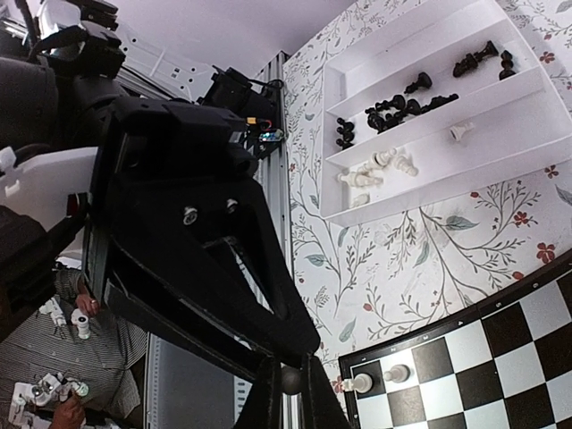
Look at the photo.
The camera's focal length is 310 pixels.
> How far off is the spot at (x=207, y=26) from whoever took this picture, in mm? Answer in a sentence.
In this image, the depth of the spot at (x=207, y=26) is roughly 604 mm.
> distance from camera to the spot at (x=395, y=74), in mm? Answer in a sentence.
The spot at (x=395, y=74) appears at a camera distance of 320 mm.
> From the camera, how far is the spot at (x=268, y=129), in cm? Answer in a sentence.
The spot at (x=268, y=129) sits 52.7 cm from the camera.
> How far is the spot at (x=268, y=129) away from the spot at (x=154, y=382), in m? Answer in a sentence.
Between the spot at (x=268, y=129) and the spot at (x=154, y=382), the distance is 0.627 m.
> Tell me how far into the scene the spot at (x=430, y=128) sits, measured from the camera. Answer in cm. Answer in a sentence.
In camera coordinates, the spot at (x=430, y=128) has a depth of 28.3 cm.
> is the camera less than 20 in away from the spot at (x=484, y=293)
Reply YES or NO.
YES
